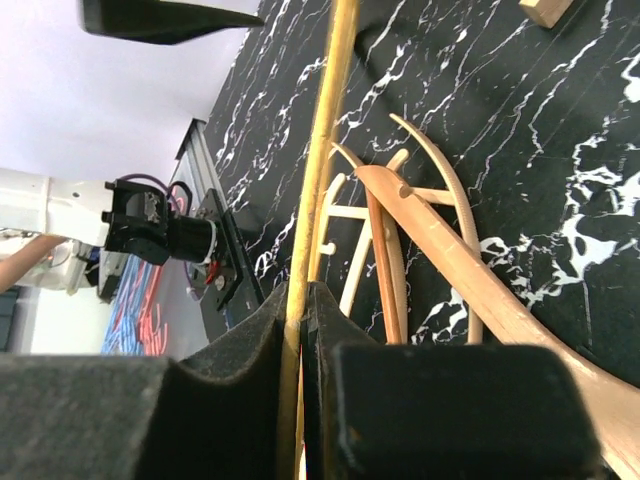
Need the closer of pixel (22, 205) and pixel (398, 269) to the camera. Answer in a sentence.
Pixel (398, 269) sits closer.
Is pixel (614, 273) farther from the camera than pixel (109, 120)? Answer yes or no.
No.
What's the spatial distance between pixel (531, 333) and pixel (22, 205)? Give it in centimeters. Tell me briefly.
Straight line: 47.2 centimetres.
